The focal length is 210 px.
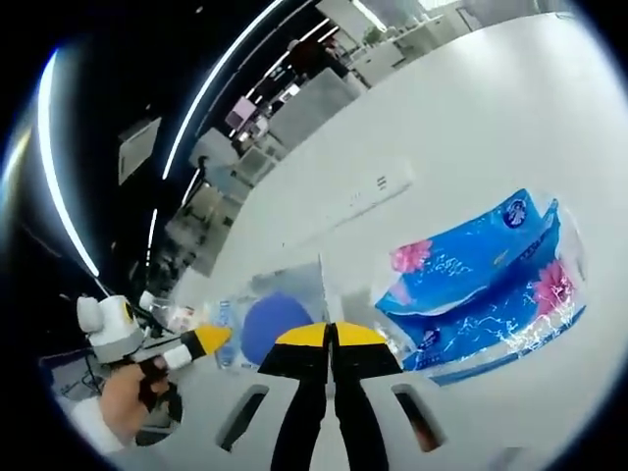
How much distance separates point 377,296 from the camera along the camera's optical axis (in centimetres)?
16.8

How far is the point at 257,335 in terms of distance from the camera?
0.586ft

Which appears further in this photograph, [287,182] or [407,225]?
[287,182]

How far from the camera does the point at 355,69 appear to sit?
2.07m

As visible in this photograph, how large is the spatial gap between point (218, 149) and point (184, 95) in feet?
6.47

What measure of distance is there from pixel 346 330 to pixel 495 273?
87 mm

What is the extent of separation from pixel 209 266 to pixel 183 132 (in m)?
3.25

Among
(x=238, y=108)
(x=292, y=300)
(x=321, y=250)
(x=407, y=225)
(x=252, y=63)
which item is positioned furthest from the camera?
(x=252, y=63)

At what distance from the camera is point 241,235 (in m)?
0.63

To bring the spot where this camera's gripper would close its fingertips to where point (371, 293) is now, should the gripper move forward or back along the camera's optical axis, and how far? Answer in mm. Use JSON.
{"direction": "forward", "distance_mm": 46}

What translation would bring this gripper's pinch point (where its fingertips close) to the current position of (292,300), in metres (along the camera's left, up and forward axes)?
(0.040, -0.006, 0.040)

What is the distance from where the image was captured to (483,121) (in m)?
0.17

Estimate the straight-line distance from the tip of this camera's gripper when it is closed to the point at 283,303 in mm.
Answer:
68

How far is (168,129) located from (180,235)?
262.4 cm

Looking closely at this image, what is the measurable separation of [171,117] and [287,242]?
4307mm

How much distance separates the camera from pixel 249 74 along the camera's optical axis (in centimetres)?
373.2

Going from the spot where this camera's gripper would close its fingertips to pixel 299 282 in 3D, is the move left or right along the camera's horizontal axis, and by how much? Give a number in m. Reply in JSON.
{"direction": "left", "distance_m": 0.033}

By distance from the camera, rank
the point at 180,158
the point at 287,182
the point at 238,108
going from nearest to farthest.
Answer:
the point at 287,182 < the point at 238,108 < the point at 180,158

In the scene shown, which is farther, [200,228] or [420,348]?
[200,228]

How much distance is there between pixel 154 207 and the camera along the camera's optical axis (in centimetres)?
391.4

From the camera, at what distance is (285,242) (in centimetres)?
35.8

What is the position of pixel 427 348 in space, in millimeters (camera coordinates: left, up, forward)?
(-65, -77, 106)

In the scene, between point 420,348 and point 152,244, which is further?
point 152,244

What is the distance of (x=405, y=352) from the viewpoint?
10.7cm

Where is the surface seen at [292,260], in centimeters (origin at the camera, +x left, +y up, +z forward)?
(5.0, -4.7, 30.4)

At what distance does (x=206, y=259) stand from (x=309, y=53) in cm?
481.1

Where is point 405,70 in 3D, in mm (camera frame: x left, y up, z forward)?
(-255, 511, 487)
